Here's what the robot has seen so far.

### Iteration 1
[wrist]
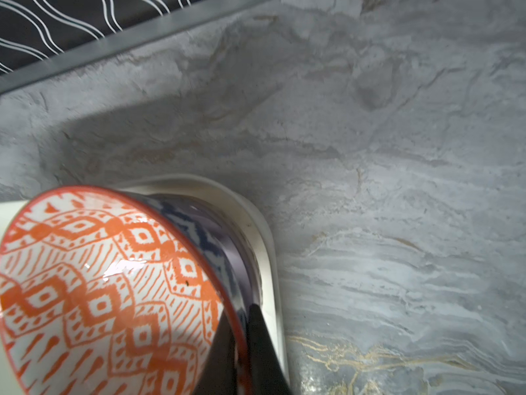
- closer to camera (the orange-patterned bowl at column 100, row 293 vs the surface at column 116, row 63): The orange-patterned bowl at column 100, row 293
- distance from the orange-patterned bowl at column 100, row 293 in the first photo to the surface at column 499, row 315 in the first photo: 25.5 cm
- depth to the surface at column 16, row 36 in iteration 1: 20.6 cm

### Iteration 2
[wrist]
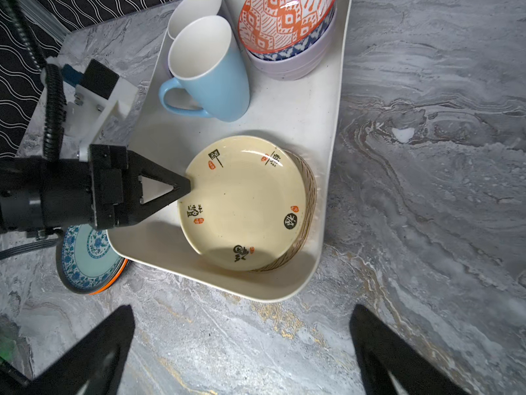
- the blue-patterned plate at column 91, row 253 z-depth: 33.0 cm
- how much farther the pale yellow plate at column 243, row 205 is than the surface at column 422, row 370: 20.4 cm
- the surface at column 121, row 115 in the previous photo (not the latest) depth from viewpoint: 20.1 cm
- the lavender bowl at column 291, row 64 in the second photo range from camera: 26.2 cm
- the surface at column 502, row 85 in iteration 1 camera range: 16.4 cm
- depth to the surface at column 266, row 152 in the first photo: 18.4 cm
